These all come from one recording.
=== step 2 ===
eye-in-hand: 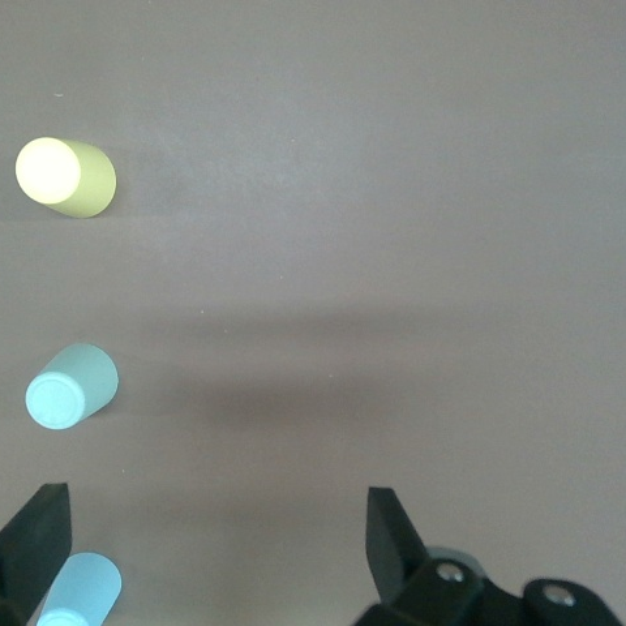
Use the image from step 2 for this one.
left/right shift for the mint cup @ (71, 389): left 6 inches
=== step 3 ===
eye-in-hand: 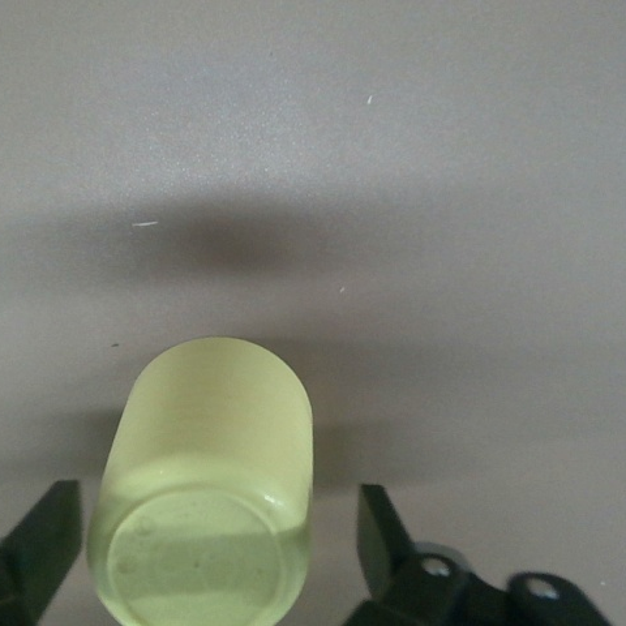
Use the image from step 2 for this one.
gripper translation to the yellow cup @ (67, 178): left 6 inches, then up 6 inches, then forward 12 inches
